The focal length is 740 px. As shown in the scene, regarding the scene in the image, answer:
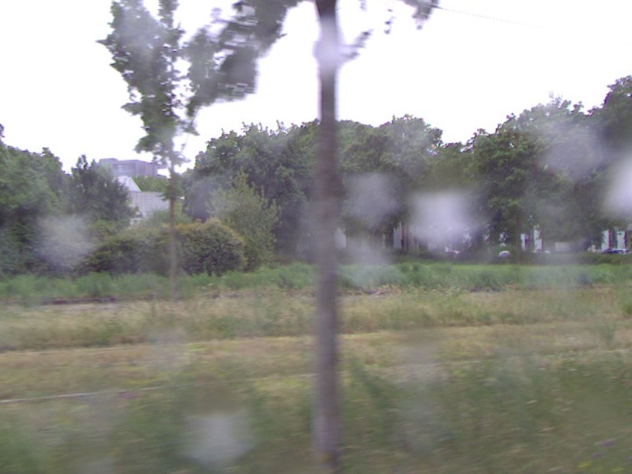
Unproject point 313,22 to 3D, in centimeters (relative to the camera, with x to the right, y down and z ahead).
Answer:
(-2, -101, 361)

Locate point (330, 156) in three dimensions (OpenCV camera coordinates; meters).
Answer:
(0.06, -0.38, 3.68)

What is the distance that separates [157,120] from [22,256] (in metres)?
11.8

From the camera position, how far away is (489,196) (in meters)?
48.2

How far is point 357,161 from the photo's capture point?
49.9m

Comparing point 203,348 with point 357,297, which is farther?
point 357,297

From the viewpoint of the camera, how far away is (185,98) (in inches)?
553

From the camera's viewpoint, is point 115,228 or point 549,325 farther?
point 115,228

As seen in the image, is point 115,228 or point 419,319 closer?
point 419,319

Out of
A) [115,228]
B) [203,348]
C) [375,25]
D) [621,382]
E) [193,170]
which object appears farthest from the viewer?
[193,170]

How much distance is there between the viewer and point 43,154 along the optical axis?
161ft

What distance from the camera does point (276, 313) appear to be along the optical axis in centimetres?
1342

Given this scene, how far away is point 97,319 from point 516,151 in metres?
39.4

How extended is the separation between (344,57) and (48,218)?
72.0 ft

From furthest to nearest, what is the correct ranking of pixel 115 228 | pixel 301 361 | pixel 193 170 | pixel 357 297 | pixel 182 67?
1. pixel 193 170
2. pixel 115 228
3. pixel 357 297
4. pixel 182 67
5. pixel 301 361

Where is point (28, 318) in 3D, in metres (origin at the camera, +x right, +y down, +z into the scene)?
(-4.55, 1.24, 11.24)

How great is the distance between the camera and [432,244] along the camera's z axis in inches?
2978

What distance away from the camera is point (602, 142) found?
50913 millimetres

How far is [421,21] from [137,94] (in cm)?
1006

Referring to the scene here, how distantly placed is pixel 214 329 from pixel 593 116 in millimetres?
40588

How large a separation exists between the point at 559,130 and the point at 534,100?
381cm

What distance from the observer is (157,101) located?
1381 cm

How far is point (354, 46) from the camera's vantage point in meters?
3.88
